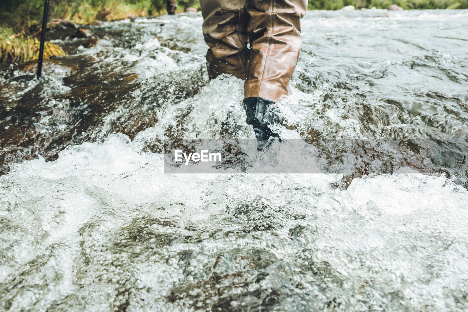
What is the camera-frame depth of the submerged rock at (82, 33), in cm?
439.1
